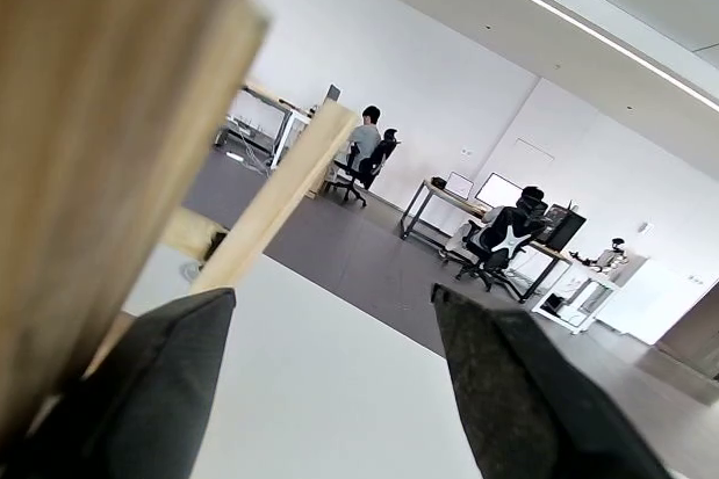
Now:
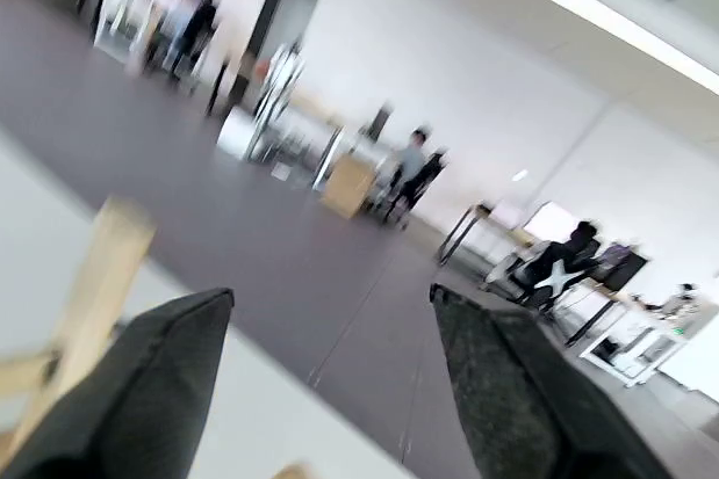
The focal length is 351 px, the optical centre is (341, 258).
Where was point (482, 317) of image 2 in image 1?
on the gripper
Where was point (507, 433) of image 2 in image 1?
on the gripper
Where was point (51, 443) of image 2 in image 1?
on the gripper
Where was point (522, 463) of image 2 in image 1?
on the gripper
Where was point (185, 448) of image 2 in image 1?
on the gripper
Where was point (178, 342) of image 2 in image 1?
on the gripper
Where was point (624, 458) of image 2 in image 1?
on the gripper
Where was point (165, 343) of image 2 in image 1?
on the gripper
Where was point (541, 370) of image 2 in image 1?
on the gripper
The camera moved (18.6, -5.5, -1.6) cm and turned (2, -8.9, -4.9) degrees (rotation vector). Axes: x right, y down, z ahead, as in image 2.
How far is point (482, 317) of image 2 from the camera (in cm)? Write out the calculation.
Match in image 1: it moves with the camera, so can't triangulate
Depth by eye ≈ 7.4 cm
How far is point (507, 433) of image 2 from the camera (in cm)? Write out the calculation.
Match in image 1: it moves with the camera, so can't triangulate
Depth by eye ≈ 6.5 cm
